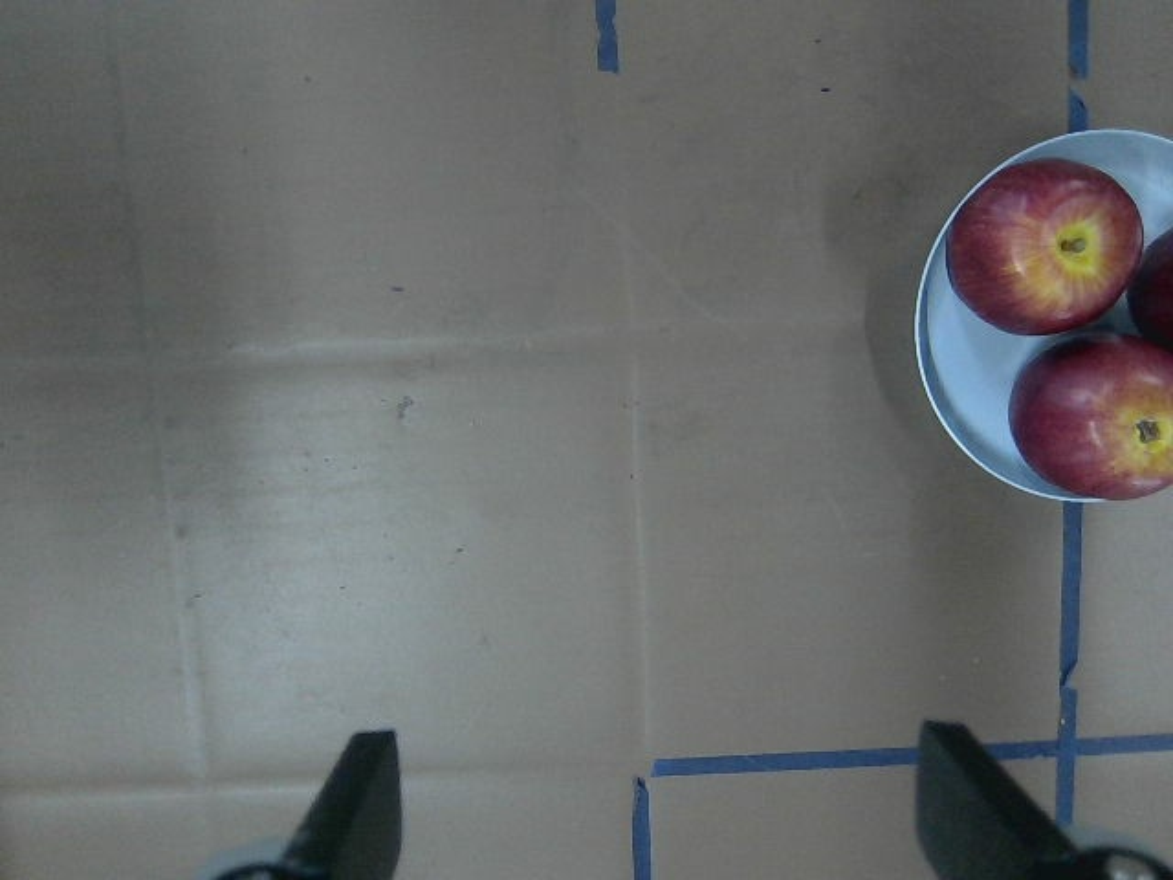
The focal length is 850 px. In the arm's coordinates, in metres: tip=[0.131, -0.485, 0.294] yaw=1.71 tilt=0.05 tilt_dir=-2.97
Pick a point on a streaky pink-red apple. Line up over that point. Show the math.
Streaky pink-red apple: at (1045, 246)
Where the gripper would land: (619, 520)
Gap right in the image ~ 0.183 m
Gap up in the image ~ 0.127 m
Image right, in the arm's axes = (cos(yaw), sin(yaw)) = (cos(1.71), sin(1.71)) = (-0.139, 0.990)
Image up, in the arm's axes = (-sin(yaw), cos(yaw)) = (-0.990, -0.139)
Move = gap right * image right + gap up * image up = 0.183 * (-0.139, 0.990) + 0.127 * (-0.990, -0.139) = (-0.151, 0.164) m
New position = tip + move = (0.131, -0.485) + (-0.151, 0.164) = (-0.020, -0.321) m
Length of the move = sqrt((-0.151)**2 + 0.164**2) = 0.223 m
Lined up before moving (within 0.02 m)? 0.223 >= 0.02, so no
